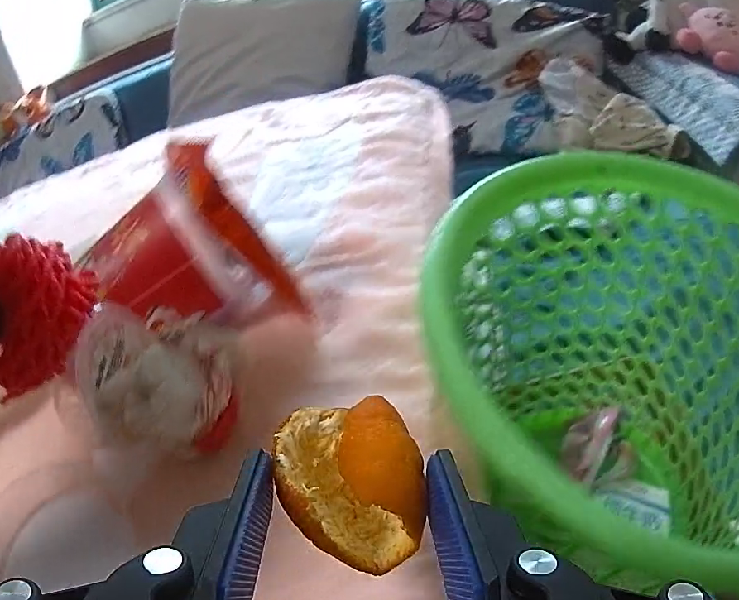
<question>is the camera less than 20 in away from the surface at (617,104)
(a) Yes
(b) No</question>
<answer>b</answer>
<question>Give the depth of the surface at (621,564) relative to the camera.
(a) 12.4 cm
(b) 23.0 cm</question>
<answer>a</answer>
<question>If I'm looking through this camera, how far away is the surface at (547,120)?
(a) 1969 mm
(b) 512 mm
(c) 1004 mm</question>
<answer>c</answer>
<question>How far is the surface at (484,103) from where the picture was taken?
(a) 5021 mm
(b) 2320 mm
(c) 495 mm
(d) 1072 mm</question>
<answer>d</answer>
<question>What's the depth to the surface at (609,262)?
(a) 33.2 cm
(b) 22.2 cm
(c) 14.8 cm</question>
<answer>a</answer>
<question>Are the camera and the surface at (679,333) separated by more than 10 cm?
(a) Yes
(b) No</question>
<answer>a</answer>
